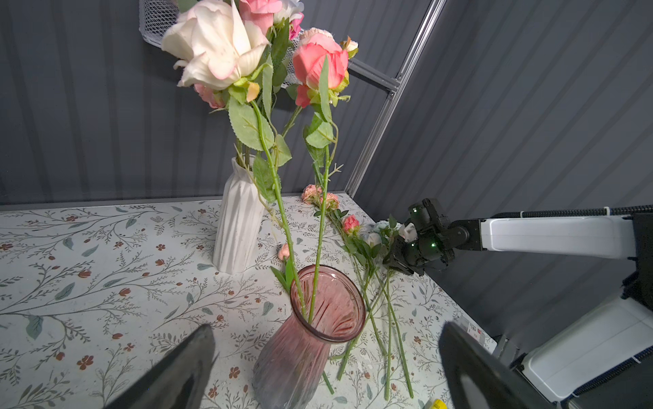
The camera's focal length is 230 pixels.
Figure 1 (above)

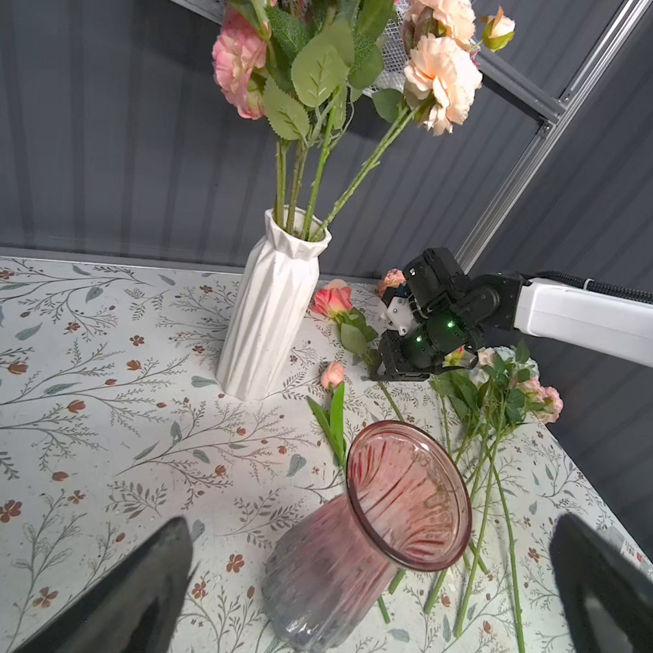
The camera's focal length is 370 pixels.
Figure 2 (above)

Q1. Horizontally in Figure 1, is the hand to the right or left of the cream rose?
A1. right

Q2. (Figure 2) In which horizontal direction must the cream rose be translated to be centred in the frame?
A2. left

